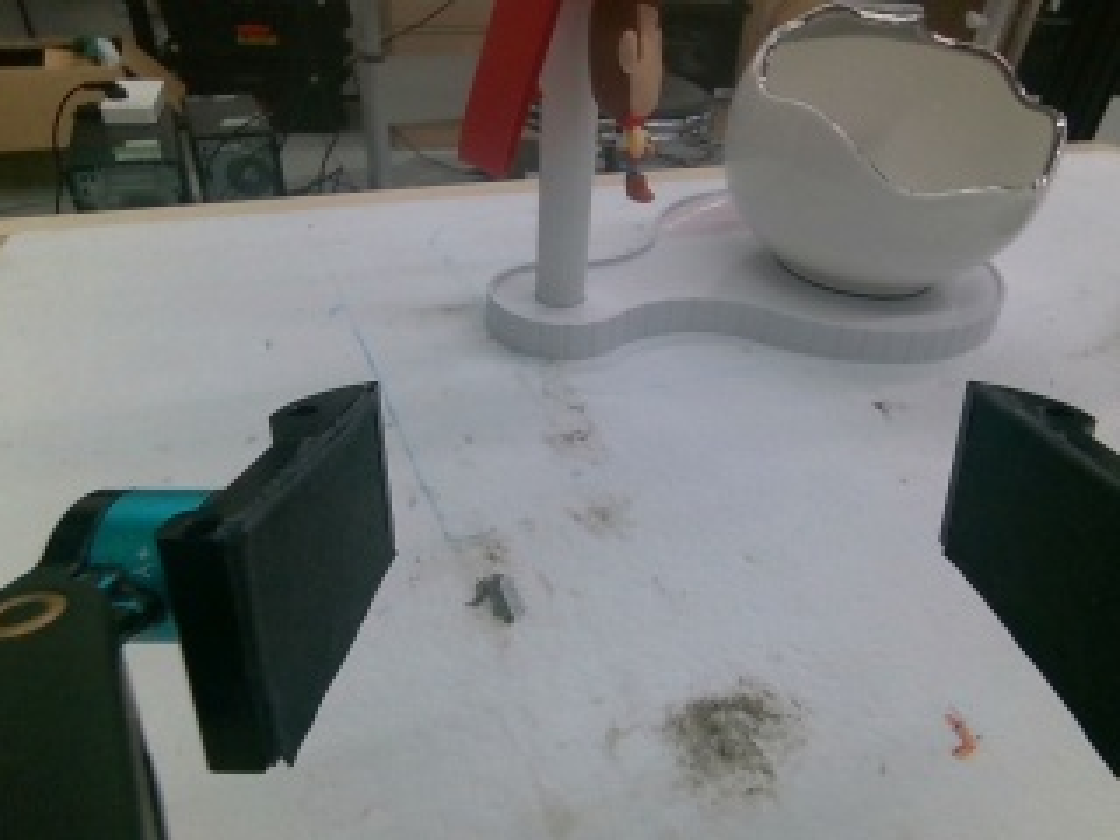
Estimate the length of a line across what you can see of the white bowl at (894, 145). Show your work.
Physical span ≈ 12.3 cm
Edges: (748, 73), (1013, 237)
Span in the image = √((1013 − 748)² + (237 − 73)²) = 312 px
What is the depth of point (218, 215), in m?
0.383
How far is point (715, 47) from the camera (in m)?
2.733
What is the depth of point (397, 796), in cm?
15.3
